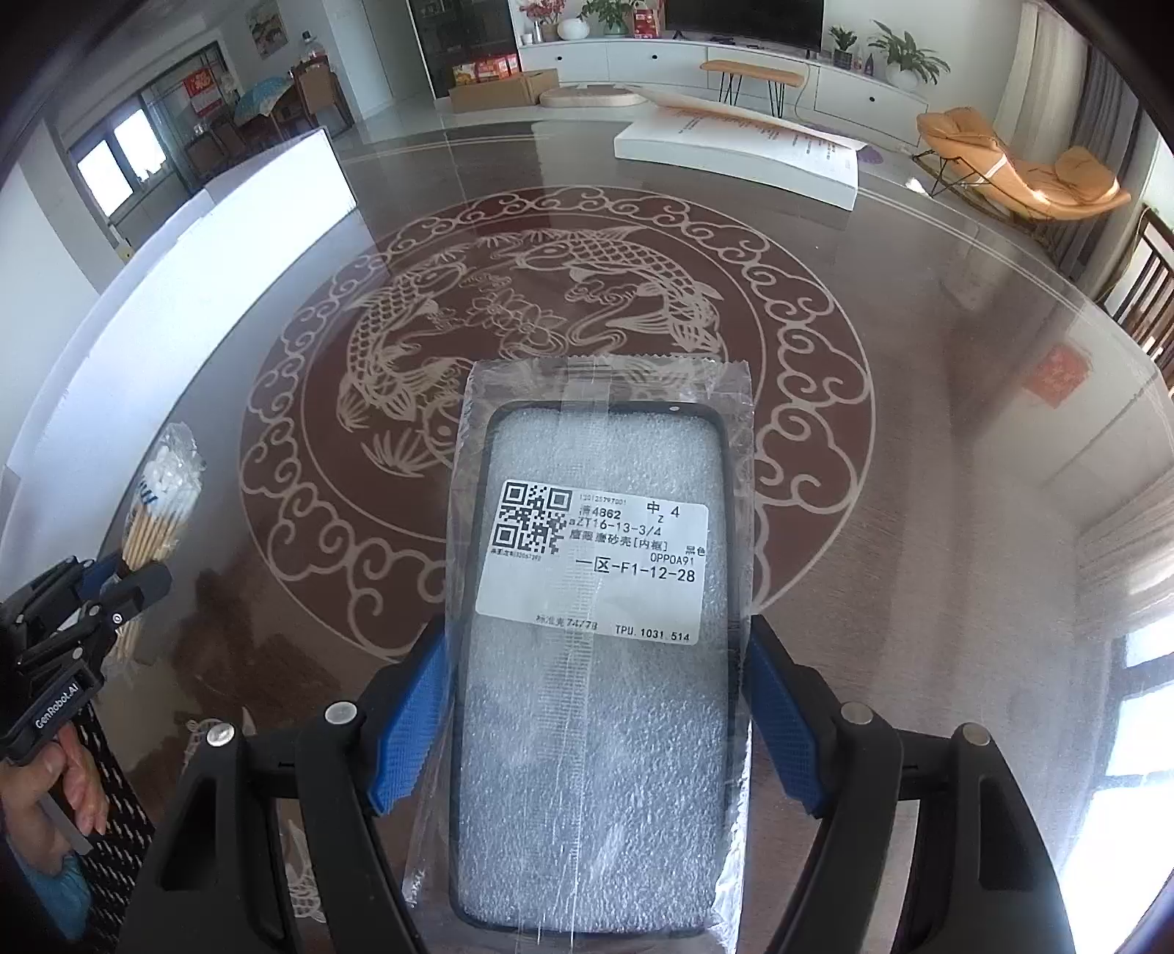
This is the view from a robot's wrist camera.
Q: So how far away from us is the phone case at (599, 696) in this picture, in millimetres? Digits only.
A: 93
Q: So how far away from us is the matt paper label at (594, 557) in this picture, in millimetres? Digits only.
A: 104
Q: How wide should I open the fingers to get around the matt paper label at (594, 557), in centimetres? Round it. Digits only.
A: 3
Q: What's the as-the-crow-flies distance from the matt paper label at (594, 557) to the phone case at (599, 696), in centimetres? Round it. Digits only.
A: 3
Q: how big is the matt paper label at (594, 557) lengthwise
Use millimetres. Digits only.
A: 52
